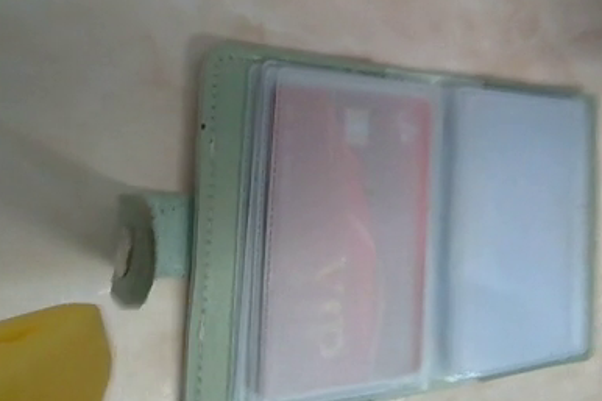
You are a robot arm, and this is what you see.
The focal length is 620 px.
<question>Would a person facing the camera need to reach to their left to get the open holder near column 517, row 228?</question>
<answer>yes</answer>
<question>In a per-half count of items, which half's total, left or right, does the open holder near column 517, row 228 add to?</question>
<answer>right</answer>
